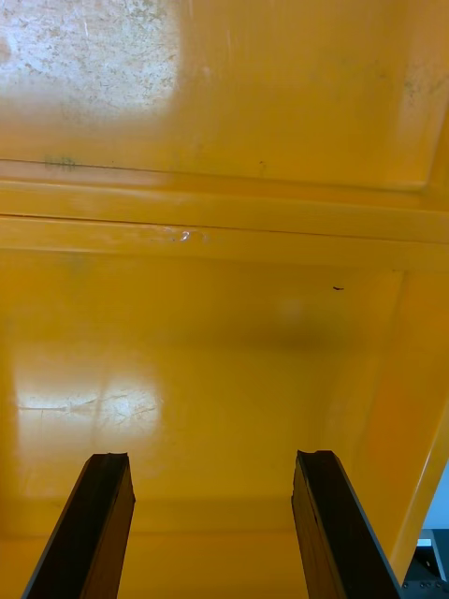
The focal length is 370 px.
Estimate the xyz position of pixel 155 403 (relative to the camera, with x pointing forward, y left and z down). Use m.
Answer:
(0.277, 0.045, 0.086)

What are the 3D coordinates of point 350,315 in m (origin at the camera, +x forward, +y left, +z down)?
(0.264, -0.097, 0.018)

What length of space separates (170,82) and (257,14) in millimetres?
58

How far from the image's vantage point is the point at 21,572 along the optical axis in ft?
0.98

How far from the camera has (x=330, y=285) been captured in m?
0.26

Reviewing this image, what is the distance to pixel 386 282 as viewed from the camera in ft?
0.84

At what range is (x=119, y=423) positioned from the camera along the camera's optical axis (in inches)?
11.08

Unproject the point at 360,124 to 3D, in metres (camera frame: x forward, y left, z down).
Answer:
(0.219, -0.087, -0.100)

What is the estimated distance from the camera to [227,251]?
17.4 cm

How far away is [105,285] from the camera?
242 millimetres

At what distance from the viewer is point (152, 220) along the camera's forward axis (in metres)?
0.17

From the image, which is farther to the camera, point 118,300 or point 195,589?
point 195,589

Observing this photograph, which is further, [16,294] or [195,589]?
[195,589]

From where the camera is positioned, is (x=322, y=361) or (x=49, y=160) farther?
(x=322, y=361)

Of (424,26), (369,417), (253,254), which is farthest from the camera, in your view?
(369,417)

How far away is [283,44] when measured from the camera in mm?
202

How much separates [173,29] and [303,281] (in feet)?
0.55

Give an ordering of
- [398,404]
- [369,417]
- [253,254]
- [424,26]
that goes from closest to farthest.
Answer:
[253,254], [424,26], [398,404], [369,417]

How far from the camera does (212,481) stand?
0.31m

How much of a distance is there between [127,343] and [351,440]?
0.20 meters

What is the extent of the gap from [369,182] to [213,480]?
0.859 ft

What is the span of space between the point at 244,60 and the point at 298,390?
226mm

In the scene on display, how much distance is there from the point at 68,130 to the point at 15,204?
7.4cm
